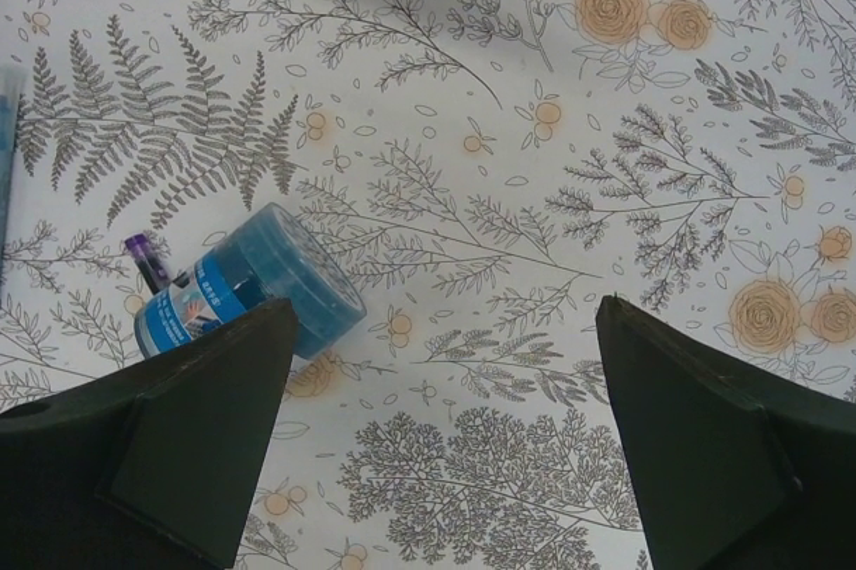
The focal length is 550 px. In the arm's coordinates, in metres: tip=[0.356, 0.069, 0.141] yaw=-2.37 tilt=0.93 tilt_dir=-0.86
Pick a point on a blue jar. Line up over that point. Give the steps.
Blue jar: pixel (270, 257)
Where the gripper would land: (428, 290)
Offset right in the picture ≈ -0.062 m
Offset up in the picture ≈ 0.015 m
Picture right, in the arm's axes = (cos(yaw), sin(yaw)) = (cos(-2.37), sin(-2.37)) = (-0.717, -0.697)
Picture up, in the arm's axes = (-sin(yaw), cos(yaw)) = (0.697, -0.717)
Move = offset right * picture right + offset up * picture up = -0.062 * (-0.717, -0.697) + 0.015 * (0.697, -0.717) = (0.055, 0.032) m
New position = tip + move = (0.356, 0.069) + (0.055, 0.032) = (0.411, 0.101) m
Length of the move = sqrt(0.055^2 + 0.032^2) = 0.064 m
Lined up before moving (within 0.02 m)? 0.064 >= 0.02, so no
